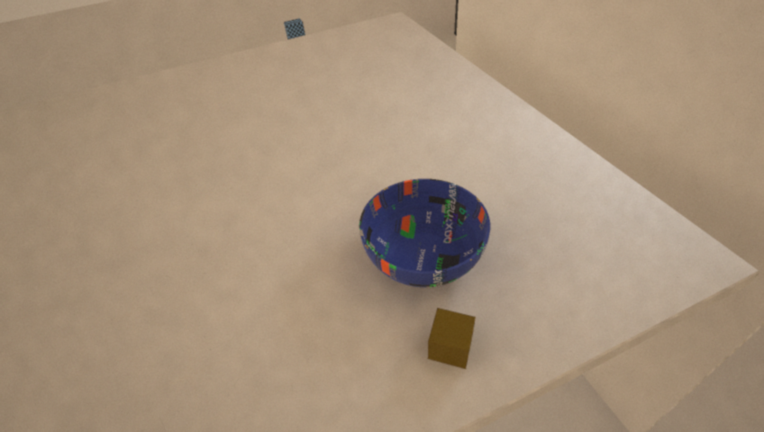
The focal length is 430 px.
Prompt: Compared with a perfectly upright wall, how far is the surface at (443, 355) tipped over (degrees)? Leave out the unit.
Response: 0

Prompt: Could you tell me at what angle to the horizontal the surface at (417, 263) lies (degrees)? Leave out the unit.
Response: 0

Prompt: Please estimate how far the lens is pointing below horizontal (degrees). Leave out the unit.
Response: 45

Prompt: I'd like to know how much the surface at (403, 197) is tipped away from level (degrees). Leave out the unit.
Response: 75

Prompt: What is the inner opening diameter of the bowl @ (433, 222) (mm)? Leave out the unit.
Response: 144

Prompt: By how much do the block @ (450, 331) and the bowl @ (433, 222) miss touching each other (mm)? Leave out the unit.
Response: 27

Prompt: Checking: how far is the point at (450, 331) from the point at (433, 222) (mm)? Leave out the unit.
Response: 176

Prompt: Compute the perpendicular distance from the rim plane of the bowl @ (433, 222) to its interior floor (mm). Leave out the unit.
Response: 63

